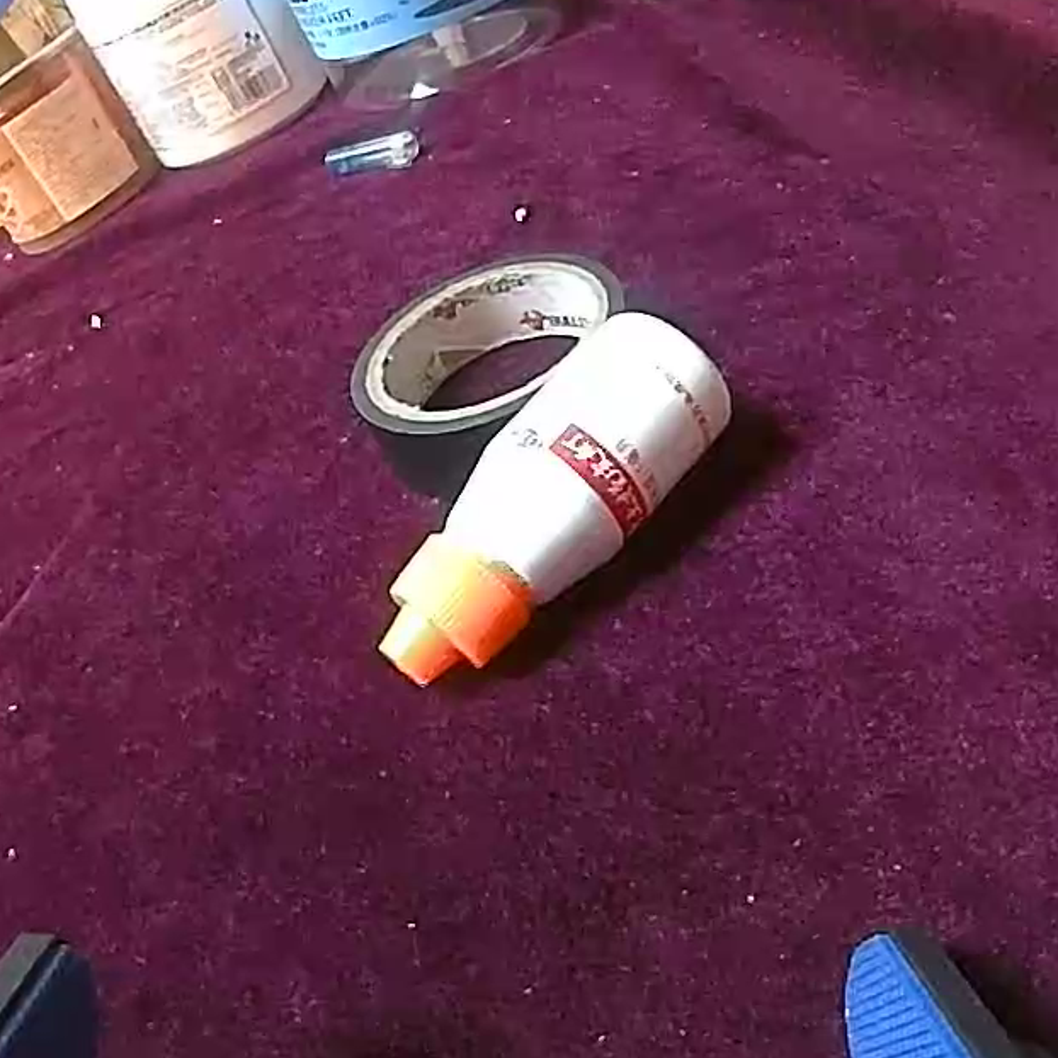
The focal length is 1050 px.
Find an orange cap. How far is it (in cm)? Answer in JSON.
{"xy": [465, 602], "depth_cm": 15.8}
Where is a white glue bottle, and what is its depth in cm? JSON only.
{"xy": [635, 402], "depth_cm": 15.6}
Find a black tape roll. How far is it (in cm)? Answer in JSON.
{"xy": [540, 295], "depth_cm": 20.8}
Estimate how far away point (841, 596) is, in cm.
14.8
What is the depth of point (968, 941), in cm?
11.1
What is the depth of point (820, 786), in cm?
13.2
